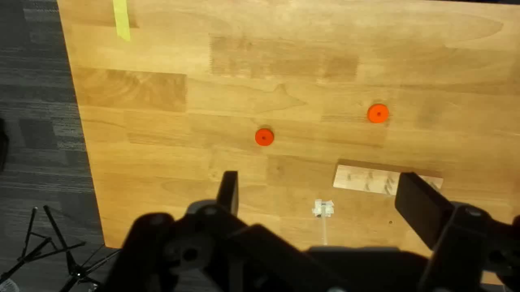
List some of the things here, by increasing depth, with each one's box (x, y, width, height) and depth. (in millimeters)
yellow tape strip: [113, 0, 17, 41]; 543 mm
orange round disc: [367, 104, 22, 19]; 564 mm
orange round disc: [255, 128, 19, 18]; 601 mm
wooden peg board: [333, 165, 110, 30]; 622 mm
white tape piece: [312, 199, 22, 18]; 661 mm
black metal tripod: [43, 206, 77, 86]; 1511 mm
black metal tripod: [0, 207, 85, 77]; 1648 mm

